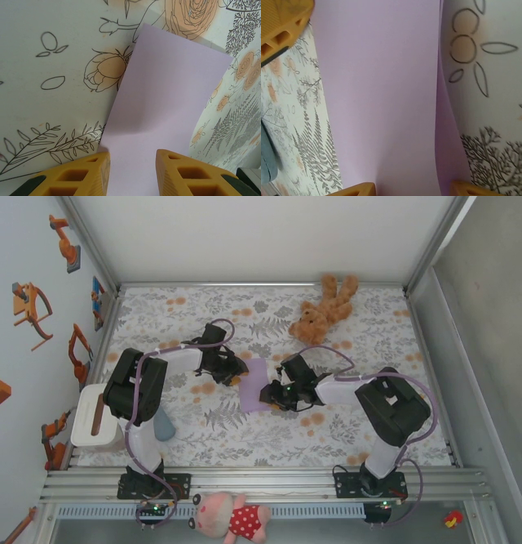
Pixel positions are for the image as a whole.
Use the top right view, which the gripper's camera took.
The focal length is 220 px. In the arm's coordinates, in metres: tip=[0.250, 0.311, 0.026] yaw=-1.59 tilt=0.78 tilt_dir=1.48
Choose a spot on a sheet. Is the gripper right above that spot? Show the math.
Sheet: at (382, 100)
Where the gripper would land: (426, 183)
Error right in the picture ≈ -0.028 m
Error up in the picture ≈ 0.031 m
Picture right, in the arm's axes = (cos(yaw), sin(yaw)) = (cos(-1.59), sin(-1.59)) = (-0.019, -1.000)
Picture up, in the arm's axes = (-sin(yaw), cos(yaw)) = (1.000, -0.019)
Move = error right × picture right + error up × picture up = -0.028 × (-0.019, -1.000) + 0.031 × (1.000, -0.019) = (0.032, 0.027) m
New position = tip + move = (0.250, 0.311) + (0.032, 0.027) = (0.282, 0.338) m
Length of the move = √(0.032² + 0.027²) = 0.042 m
Lined up (within 0.02 m)? 0.042 ≥ 0.02, so no
